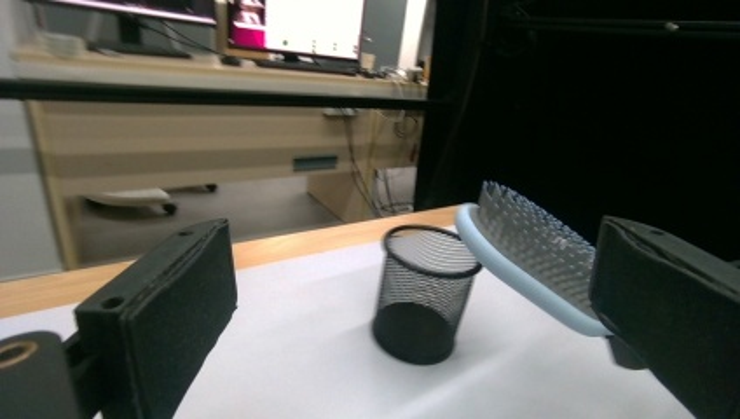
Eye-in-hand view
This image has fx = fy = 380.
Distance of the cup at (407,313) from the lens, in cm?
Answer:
The depth is 31.8cm.
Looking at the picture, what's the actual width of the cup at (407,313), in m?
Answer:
0.073m
